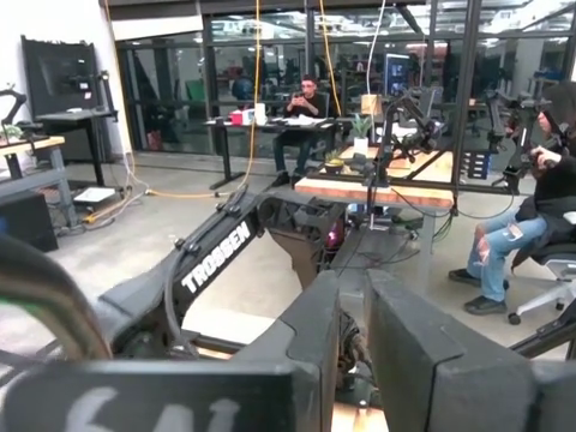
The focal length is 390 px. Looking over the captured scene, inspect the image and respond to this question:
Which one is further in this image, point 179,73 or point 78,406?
point 179,73

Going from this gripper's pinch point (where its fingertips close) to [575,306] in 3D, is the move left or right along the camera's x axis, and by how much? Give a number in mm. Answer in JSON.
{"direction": "right", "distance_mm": 378}

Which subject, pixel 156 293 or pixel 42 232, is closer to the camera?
pixel 156 293

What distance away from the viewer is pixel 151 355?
327 millimetres

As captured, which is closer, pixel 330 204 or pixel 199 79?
pixel 330 204

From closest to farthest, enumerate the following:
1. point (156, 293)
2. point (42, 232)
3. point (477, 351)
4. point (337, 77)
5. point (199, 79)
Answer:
point (477, 351)
point (156, 293)
point (42, 232)
point (337, 77)
point (199, 79)

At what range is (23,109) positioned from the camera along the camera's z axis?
11.593ft

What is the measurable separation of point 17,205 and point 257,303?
1.997m

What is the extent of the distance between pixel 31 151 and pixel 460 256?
3.406m

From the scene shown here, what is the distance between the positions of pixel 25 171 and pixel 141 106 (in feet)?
7.538

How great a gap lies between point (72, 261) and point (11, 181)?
781mm

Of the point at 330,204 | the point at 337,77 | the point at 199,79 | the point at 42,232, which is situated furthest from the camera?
the point at 199,79

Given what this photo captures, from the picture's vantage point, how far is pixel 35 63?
3623mm

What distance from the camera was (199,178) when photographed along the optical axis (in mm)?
4893

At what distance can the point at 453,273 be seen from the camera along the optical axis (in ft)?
7.895

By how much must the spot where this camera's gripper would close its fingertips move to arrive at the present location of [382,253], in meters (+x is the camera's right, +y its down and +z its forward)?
(0.594, 0.224, 2.366)

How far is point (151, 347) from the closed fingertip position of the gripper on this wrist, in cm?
27.0

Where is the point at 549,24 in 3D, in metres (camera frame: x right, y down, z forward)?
(2.506, -1.839, 3.530)

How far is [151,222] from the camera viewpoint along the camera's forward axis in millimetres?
3696

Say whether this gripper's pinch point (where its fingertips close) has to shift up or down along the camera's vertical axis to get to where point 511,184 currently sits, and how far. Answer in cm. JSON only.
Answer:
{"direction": "up", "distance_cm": 17.2}

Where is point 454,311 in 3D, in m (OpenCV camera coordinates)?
(0.947, 0.543, 2.136)

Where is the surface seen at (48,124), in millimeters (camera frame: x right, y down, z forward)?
(-2097, -807, 3568)

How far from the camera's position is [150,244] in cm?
329.2

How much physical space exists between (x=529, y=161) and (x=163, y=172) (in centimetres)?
439.7

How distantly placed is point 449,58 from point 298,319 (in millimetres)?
4285

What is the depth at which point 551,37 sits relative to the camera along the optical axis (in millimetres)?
3560

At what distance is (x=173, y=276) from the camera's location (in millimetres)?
366
